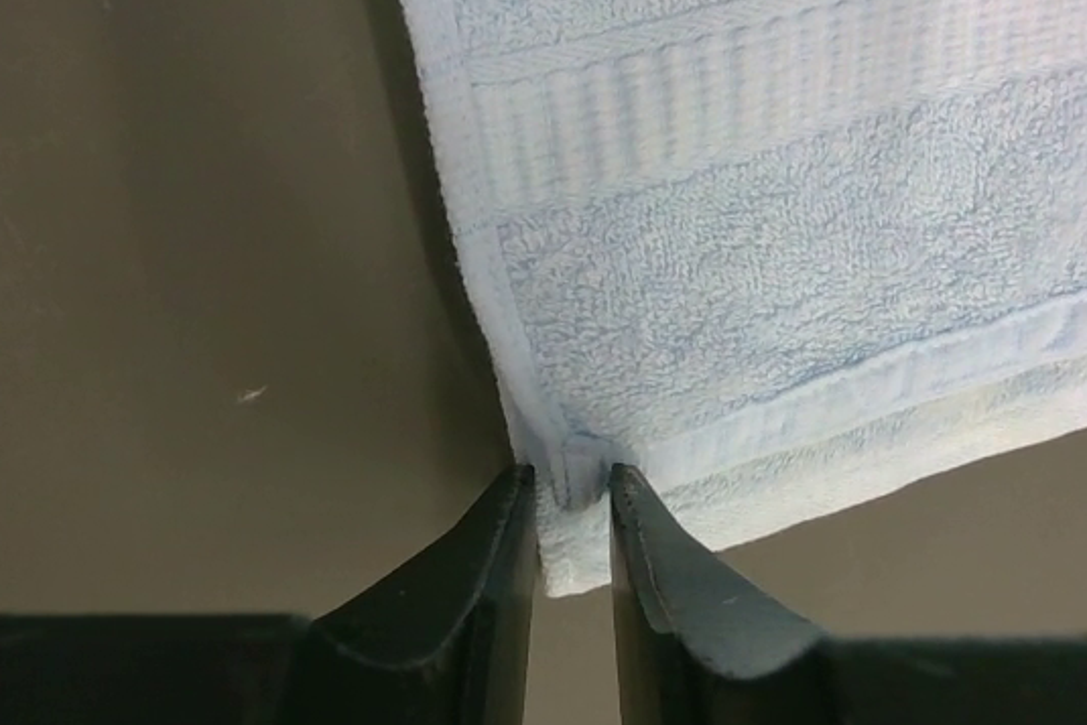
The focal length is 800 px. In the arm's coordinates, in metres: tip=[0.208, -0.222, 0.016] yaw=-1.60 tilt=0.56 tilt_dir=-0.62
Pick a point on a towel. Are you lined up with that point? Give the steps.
Towel: at (823, 179)
Spot straight below the gripper: (569, 483)
Gap right in the image ≈ 0.046 m
Gap up in the image ≈ 0.053 m
Image right, in the arm's axes = (cos(yaw), sin(yaw)) = (cos(-1.60), sin(-1.60)) = (-0.029, -1.000)
Image up, in the arm's axes = (-sin(yaw), cos(yaw)) = (1.000, -0.029)
Move = gap right * image right + gap up * image up = 0.046 * (-0.029, -1.000) + 0.053 * (1.000, -0.029) = (0.052, -0.048) m
New position = tip + move = (0.208, -0.222) + (0.052, -0.048) = (0.260, -0.270) m
Length of the move = sqrt(0.052^2 + (-0.048)^2) = 0.071 m
Lined up (within 0.02 m)? 0.071 >= 0.02, so no
